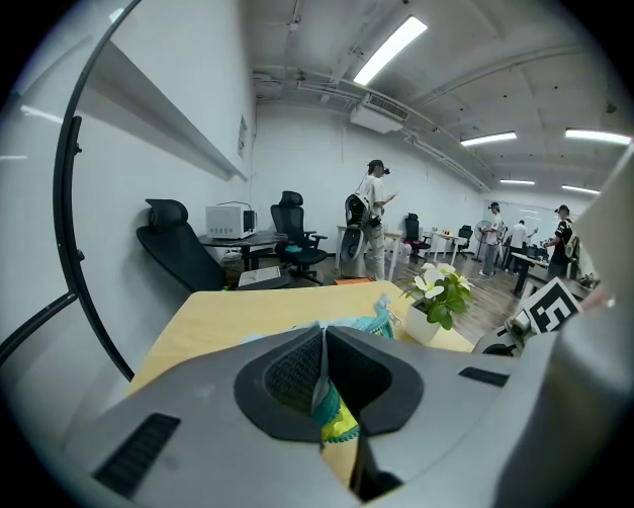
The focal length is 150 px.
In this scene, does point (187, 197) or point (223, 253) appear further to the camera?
point (223, 253)

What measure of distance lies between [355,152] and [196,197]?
2.910m

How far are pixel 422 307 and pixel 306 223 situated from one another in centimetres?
273.5

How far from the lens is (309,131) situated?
7.919 ft

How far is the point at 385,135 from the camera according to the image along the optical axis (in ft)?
8.949

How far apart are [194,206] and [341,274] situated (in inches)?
78.91

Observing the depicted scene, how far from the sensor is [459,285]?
19.6 cm

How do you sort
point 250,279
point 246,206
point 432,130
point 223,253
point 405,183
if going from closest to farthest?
point 250,279 → point 246,206 → point 223,253 → point 432,130 → point 405,183

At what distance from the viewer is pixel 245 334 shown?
25.1 cm

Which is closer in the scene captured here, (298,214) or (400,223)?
(298,214)

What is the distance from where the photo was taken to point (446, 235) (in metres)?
3.220

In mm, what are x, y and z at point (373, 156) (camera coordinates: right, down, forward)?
(1199, -2082, 2811)

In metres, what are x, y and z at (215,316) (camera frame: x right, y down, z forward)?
(-0.218, 0.134, 0.283)

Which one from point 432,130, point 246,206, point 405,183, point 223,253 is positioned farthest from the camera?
point 405,183

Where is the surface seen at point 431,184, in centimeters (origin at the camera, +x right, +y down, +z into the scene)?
(308.1, -187.4, 333.7)

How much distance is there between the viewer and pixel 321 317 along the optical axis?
0.314 meters

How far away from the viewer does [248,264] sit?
1.337m

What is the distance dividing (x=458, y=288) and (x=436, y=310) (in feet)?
0.199

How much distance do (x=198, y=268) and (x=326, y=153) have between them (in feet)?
9.403

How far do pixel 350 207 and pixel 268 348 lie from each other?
76.35 inches

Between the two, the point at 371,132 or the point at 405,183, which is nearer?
the point at 371,132

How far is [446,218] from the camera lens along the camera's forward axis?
3.765 m

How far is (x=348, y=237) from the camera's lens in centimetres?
190.5
